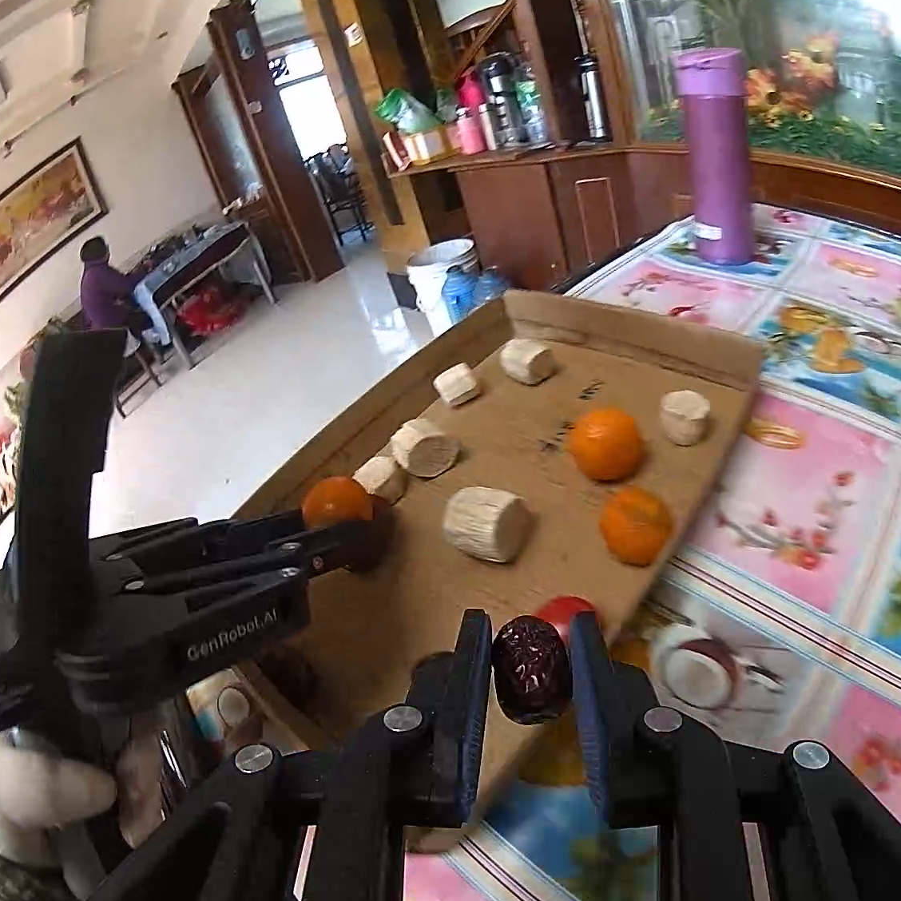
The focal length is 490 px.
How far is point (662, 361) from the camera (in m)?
0.30
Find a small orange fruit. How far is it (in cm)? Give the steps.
Position in the image: (604, 444)
Endpoints: (573, 457), (640, 434)
Apparent size = sqrt((640 - 573)^2 + (457 - 434)^2) = 71 px
True size: about 3.5 cm
Distance = focal length * true size / apparent size = 490 * 3.5 / 71 = 24.2 cm
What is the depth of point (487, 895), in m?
0.13
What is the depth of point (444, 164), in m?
1.45
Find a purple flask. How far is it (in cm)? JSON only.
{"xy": [706, 105], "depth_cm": 30.5}
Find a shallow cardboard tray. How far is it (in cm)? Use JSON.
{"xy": [400, 613], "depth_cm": 22.0}
